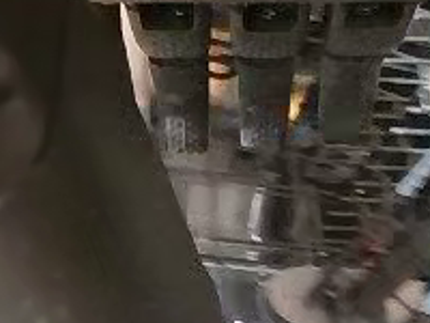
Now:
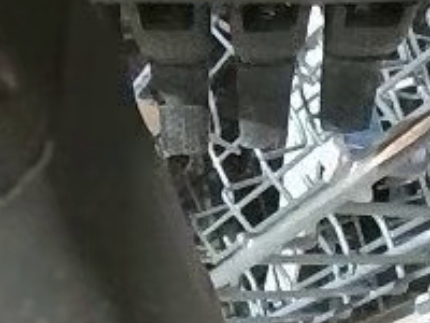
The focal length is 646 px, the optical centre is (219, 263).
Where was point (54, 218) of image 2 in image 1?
on the gripper
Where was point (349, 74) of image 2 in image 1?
on the gripper
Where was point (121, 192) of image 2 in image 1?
on the gripper
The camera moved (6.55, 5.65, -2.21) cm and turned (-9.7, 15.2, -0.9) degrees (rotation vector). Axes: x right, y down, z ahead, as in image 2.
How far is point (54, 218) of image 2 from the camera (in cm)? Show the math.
In image 1: it moves with the camera, so can't triangulate
Depth by eye ≈ 4.8 cm
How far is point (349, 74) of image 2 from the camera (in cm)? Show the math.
In image 1: it moves with the camera, so can't triangulate
Depth by eye ≈ 13.7 cm
